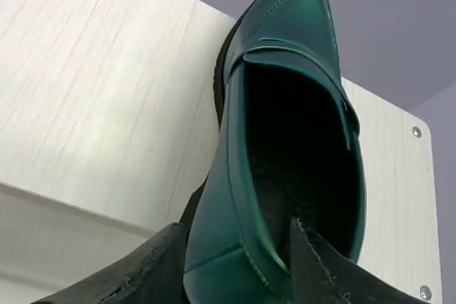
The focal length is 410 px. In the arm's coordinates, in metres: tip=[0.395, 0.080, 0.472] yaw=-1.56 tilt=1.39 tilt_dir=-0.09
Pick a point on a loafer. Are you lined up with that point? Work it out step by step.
Loafer: at (286, 163)
Spot straight below the gripper: (195, 259)
Error right in the picture ≈ 0.059 m
Error up in the picture ≈ 0.070 m
Picture right, in the arm's axes = (cos(yaw), sin(yaw)) = (cos(-1.56), sin(-1.56)) = (0.011, -1.000)
Picture up, in the arm's axes = (-sin(yaw), cos(yaw)) = (1.000, 0.011)
Move = error right * picture right + error up * picture up = 0.059 * (0.011, -1.000) + 0.070 * (1.000, 0.011) = (0.071, -0.058) m
New position = tip + move = (0.395, 0.080) + (0.071, -0.058) = (0.466, 0.022) m
Length of the move = sqrt(0.071^2 + (-0.058)^2) = 0.092 m
Lined up (within 0.02 m)? 0.092 >= 0.02, so no
